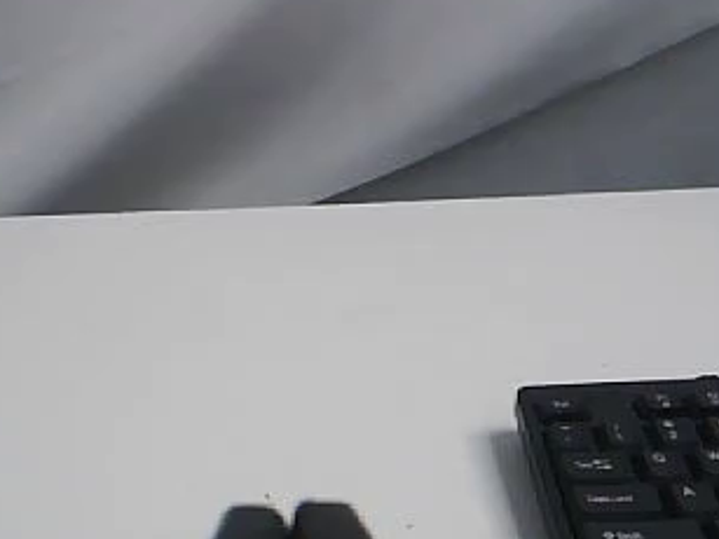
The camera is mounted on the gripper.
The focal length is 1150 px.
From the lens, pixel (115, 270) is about 57.2 cm away.
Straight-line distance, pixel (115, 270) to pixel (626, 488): 28.5 cm.
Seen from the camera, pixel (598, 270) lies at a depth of 59.5 cm.
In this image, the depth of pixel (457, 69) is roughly 85.3 cm.
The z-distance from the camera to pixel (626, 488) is 39.7 cm.
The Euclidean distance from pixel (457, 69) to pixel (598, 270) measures 30.1 cm.
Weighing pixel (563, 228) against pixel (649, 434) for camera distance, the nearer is pixel (649, 434).
